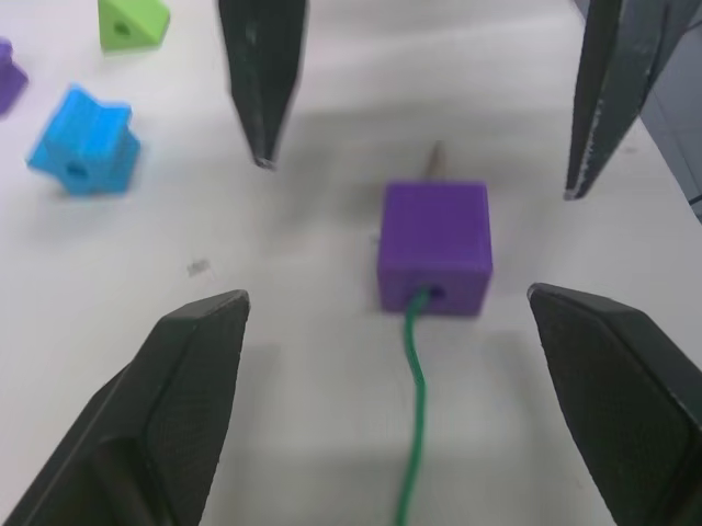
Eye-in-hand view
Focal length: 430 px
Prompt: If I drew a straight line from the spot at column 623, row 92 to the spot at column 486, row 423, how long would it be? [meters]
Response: 0.080 m

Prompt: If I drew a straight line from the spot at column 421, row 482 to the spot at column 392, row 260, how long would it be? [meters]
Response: 0.054 m

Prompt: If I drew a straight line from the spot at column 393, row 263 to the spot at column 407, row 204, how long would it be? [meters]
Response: 0.019 m

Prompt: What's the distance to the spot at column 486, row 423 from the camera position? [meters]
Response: 0.109 m

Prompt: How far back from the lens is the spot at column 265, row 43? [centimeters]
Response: 10.2 cm

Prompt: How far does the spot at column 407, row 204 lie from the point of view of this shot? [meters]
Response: 0.117 m

